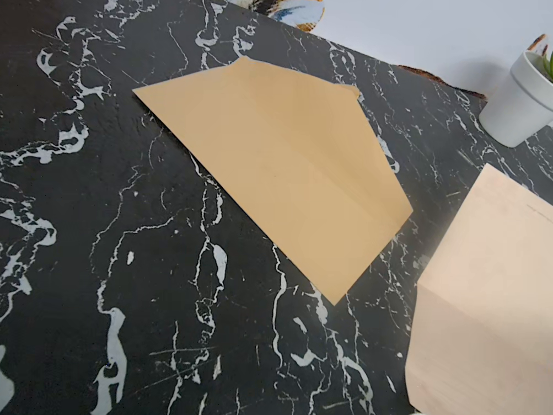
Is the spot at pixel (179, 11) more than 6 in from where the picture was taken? Yes.
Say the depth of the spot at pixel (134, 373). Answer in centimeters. 17.8
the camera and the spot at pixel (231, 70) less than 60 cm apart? Yes.
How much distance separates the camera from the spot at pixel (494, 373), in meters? 0.266
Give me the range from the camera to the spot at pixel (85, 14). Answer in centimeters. 33.4
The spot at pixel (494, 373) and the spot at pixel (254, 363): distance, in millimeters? 189
